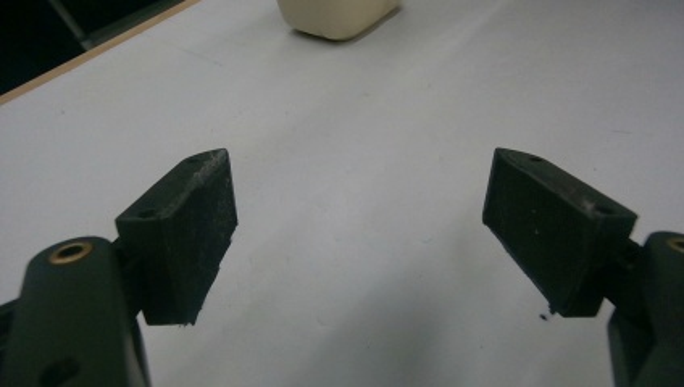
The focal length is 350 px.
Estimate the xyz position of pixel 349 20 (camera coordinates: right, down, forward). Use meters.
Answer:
(0.005, -0.122, 0.245)

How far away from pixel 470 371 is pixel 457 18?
239 mm

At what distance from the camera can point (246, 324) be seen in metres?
0.133

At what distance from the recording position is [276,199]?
6.77 inches

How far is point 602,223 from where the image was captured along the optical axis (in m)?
0.069

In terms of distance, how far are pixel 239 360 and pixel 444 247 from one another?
8.7 centimetres

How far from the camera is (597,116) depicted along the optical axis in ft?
0.546

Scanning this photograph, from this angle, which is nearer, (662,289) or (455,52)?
(662,289)

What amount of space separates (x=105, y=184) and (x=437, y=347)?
0.667 feet

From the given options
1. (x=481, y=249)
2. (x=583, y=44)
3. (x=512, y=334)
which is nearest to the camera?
(x=512, y=334)

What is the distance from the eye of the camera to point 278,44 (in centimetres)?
28.5

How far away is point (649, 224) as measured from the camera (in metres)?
0.126

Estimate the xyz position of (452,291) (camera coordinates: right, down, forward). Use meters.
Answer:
(0.039, 0.035, 0.126)

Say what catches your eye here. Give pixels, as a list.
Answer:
- cup (339,16)

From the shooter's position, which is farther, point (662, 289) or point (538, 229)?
point (538, 229)

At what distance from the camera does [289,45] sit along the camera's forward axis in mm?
279

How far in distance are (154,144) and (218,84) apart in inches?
2.66

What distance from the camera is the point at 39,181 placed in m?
0.223
